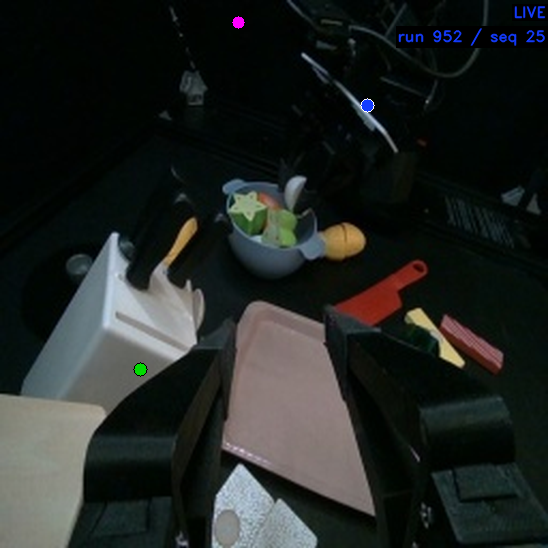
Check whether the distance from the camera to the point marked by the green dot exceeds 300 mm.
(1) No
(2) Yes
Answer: 1
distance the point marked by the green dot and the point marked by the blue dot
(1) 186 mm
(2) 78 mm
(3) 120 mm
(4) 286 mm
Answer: 4
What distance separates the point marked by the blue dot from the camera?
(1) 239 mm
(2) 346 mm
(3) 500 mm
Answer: 2
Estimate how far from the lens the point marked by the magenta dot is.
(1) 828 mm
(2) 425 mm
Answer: 1
